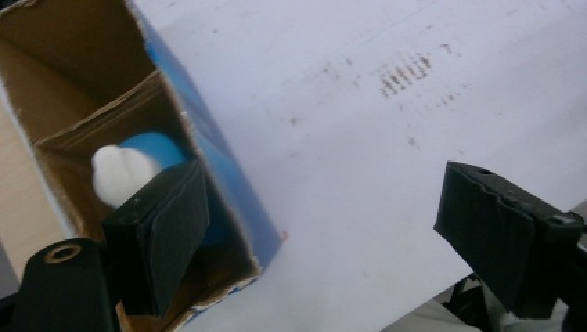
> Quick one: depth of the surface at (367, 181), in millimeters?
about 354 mm
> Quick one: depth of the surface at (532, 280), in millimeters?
about 64 mm
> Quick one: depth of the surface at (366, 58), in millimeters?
about 374 mm
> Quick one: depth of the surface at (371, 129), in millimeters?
about 362 mm
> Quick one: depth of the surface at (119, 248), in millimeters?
about 63 mm
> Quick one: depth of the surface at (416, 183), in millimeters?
about 353 mm
